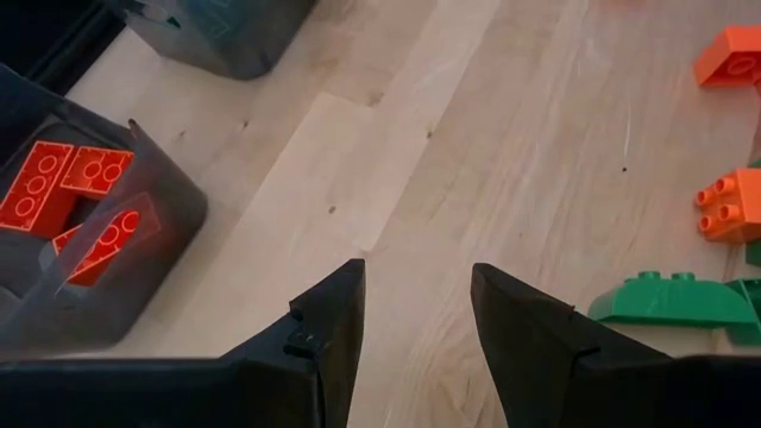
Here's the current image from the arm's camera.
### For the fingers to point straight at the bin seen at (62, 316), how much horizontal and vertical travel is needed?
left: 0.171 metres, down: 0.056 metres

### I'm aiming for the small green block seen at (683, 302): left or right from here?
right

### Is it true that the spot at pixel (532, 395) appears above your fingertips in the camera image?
no

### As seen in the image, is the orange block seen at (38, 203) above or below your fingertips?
above

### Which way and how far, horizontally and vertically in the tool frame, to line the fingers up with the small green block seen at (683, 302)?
right: 0.140 metres, down: 0.049 metres

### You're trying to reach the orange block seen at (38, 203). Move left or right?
left

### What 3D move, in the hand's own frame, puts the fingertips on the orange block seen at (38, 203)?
left: 0.237 metres, down: 0.021 metres, forward: 0.141 metres

